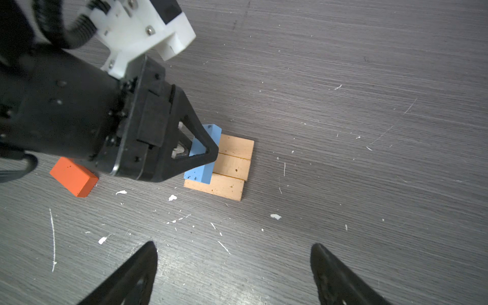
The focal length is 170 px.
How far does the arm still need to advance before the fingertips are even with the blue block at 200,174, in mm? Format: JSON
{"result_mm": 89}
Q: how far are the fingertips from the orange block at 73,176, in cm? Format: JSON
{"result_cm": 26.2}
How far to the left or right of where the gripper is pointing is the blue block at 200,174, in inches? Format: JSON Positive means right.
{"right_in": -1.3}
